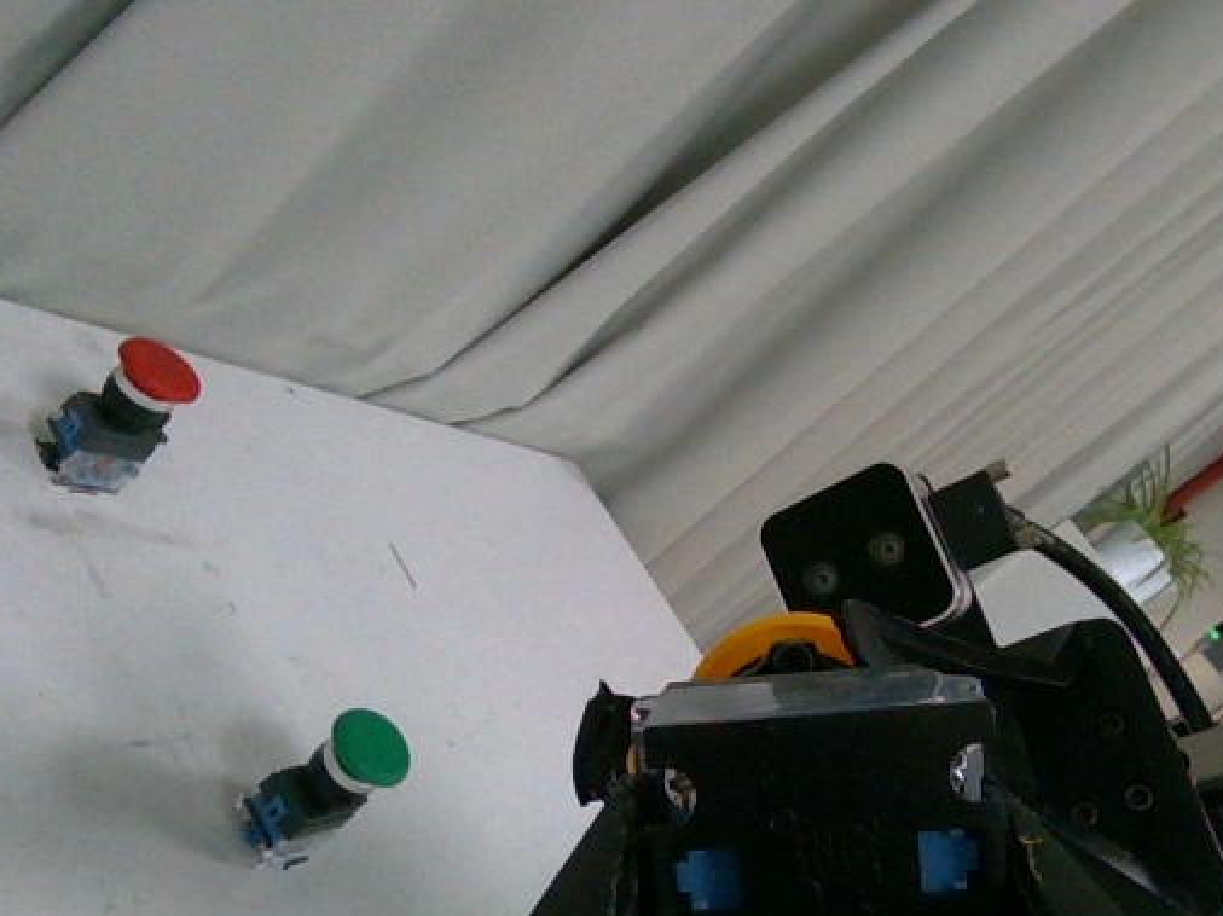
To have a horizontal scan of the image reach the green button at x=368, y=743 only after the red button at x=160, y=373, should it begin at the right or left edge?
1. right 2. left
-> 2
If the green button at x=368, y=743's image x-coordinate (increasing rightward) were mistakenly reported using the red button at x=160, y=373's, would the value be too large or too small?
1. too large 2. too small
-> 2
